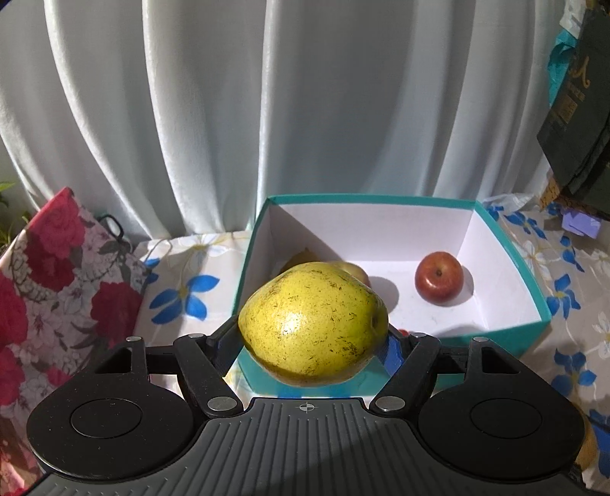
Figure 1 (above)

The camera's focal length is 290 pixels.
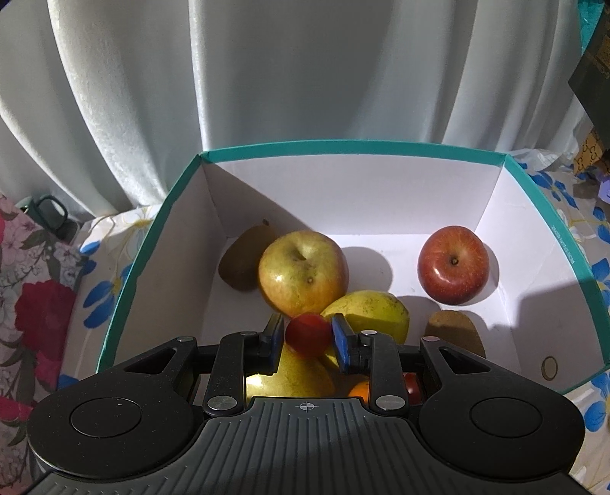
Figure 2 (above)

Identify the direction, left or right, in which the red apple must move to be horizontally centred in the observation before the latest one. left
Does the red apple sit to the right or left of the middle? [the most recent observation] right
